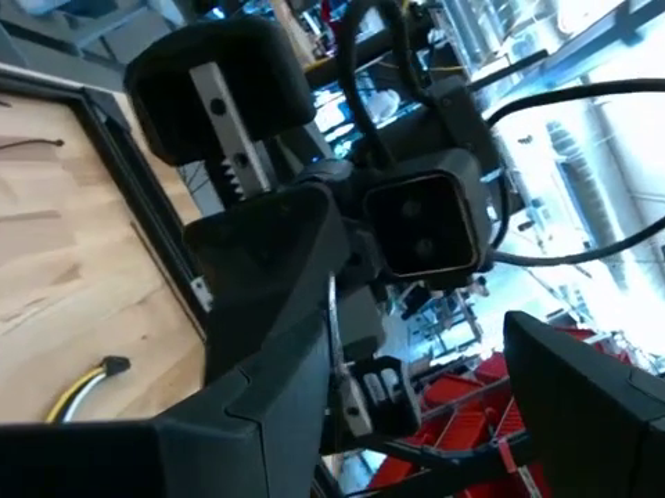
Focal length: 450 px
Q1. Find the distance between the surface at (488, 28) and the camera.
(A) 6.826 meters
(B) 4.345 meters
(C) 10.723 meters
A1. B

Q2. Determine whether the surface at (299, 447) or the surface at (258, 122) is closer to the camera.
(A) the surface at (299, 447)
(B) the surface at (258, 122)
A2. A

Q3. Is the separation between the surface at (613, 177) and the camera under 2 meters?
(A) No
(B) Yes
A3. A

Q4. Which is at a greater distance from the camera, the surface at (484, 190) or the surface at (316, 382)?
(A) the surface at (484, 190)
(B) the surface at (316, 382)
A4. A

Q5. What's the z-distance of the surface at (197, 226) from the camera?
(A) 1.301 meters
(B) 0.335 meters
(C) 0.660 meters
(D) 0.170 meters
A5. D

